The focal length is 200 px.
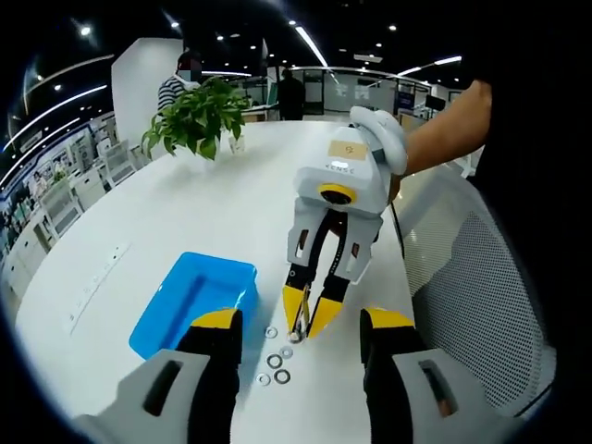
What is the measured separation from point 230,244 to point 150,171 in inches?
31.89

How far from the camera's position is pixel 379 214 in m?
0.157

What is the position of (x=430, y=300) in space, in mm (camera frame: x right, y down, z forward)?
(225, 133, 262)

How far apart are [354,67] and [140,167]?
6036 mm

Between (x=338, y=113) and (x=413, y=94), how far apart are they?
8.382 ft

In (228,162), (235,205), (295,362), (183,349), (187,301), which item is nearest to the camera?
(183,349)

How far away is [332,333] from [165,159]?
1175 mm

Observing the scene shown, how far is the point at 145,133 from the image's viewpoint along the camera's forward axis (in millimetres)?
458

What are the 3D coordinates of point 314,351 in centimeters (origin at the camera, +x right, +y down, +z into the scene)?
(1.6, 15.0, 19.2)

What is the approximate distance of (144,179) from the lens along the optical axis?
0.659 metres

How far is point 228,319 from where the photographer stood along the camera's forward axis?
90 millimetres

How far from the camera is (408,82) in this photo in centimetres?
406.2

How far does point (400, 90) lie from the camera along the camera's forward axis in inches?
169.29

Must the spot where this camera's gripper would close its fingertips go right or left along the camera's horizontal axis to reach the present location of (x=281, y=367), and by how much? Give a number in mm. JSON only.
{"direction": "left", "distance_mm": 24}

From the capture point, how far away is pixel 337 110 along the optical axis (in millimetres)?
5389

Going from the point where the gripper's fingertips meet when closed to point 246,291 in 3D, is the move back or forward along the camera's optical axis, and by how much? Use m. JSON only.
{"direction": "forward", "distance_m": 0.094}

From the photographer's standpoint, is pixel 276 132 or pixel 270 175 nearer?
pixel 270 175

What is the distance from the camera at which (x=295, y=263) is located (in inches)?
7.05

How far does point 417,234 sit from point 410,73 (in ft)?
21.028

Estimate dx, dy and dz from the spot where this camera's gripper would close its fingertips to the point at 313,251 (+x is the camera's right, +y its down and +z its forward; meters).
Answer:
(0.009, -0.032, 0.066)

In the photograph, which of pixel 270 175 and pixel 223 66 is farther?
pixel 223 66

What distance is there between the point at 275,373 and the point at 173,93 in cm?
160.4

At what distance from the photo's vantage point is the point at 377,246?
1.082 ft

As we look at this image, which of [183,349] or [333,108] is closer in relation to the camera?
[183,349]

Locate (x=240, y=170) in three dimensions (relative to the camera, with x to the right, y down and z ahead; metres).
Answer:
(-0.204, -0.177, 0.628)

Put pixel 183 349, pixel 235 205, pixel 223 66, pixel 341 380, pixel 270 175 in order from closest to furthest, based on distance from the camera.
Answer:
1. pixel 183 349
2. pixel 341 380
3. pixel 235 205
4. pixel 270 175
5. pixel 223 66

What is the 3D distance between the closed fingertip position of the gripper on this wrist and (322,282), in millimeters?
164
